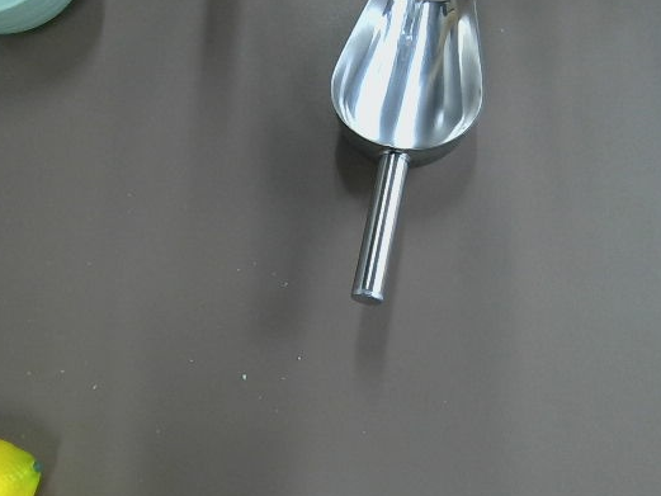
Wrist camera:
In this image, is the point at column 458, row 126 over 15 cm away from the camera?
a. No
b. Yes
b

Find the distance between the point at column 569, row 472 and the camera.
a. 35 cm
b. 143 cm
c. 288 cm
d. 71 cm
a

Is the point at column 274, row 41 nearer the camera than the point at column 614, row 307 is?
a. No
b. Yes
a

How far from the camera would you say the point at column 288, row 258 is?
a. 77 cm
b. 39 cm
b

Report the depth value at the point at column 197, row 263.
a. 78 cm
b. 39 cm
b

